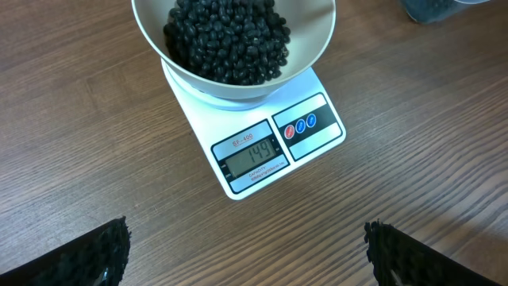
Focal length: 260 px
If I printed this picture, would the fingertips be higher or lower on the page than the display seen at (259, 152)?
lower
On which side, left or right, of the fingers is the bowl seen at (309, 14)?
right
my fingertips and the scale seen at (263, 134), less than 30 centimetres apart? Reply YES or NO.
YES
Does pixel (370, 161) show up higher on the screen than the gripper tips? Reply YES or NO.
YES
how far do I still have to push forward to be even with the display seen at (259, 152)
17.0 centimetres
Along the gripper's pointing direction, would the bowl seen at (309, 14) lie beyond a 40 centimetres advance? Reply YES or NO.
NO
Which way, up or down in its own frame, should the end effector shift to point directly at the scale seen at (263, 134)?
down
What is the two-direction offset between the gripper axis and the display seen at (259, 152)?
right: 0.5 centimetres and down: 5.6 centimetres
